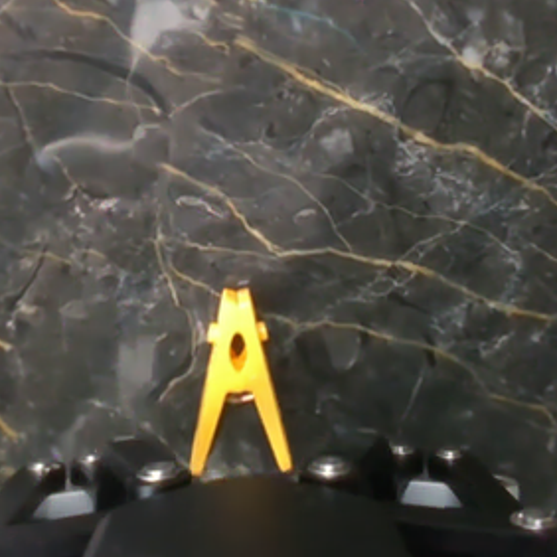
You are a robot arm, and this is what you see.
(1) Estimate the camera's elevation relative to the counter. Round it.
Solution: About 0.25 meters.
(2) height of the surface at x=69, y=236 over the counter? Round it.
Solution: About 0.00 meters.
